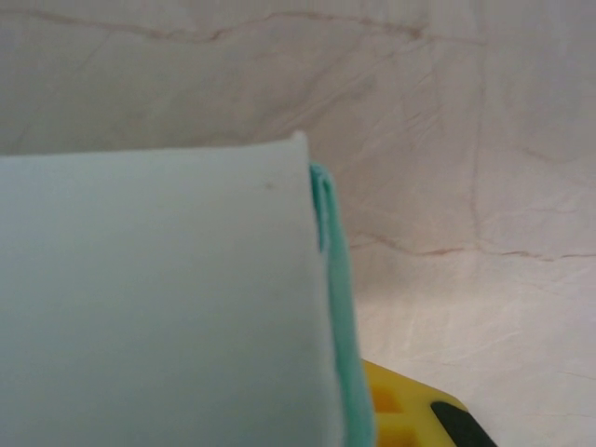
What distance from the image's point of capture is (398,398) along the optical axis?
0.209ft

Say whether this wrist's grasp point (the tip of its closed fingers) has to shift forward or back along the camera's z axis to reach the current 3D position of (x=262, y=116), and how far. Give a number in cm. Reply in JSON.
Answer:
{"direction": "back", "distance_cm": 2.1}

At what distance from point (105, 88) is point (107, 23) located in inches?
0.44

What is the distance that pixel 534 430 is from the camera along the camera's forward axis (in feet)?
0.505

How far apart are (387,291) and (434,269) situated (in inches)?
0.54

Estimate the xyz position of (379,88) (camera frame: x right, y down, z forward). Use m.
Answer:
(0.017, -0.027, 0.071)

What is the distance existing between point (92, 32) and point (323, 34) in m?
0.040

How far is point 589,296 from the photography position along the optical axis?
109 millimetres

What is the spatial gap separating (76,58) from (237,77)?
2.8cm

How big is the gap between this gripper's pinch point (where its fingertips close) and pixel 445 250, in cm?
4.7

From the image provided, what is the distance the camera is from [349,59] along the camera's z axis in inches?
2.66

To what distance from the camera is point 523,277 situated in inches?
4.05

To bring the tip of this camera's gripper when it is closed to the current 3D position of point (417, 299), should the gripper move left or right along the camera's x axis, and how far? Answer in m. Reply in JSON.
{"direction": "right", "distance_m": 0.034}

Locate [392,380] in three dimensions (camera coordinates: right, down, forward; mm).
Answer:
(19, 30, 70)

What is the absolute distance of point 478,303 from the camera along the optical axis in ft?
0.352

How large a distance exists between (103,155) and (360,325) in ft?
0.266

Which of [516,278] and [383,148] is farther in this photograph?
[516,278]

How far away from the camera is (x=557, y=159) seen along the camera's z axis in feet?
0.270

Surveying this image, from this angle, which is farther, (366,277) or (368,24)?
(366,277)

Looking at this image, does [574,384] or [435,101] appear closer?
[435,101]

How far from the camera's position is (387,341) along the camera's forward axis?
0.114 meters

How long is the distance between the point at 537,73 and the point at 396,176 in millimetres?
33

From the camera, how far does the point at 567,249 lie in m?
0.098

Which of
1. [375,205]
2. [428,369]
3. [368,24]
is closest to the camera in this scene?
[368,24]

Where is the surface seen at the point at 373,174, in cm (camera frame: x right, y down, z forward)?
(1.8, -1.1, 8.1)

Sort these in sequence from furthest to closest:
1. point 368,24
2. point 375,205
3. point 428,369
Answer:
1. point 428,369
2. point 375,205
3. point 368,24

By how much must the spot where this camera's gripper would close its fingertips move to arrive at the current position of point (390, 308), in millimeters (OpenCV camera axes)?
(27, -11, 13)
